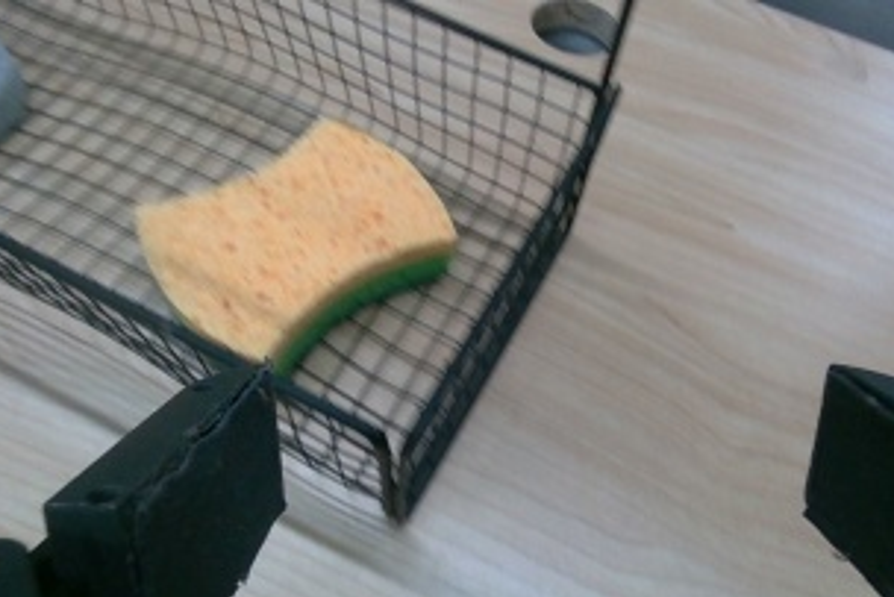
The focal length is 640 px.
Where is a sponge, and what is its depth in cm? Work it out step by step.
Position in the image: (319, 233)
Edges: (179, 311), (410, 165)
Span in the image = √((410 - 179)² + (311 - 165)²) = 273 px
Actual span ≈ 9.8 cm
Depth = focal length · actual span / span in the image = 640 · 9.8 / 273 = 23.0 cm
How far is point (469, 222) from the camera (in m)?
0.271
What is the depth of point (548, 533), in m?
0.211
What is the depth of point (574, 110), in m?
0.315
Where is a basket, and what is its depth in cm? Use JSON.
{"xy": [180, 86], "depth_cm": 29.2}
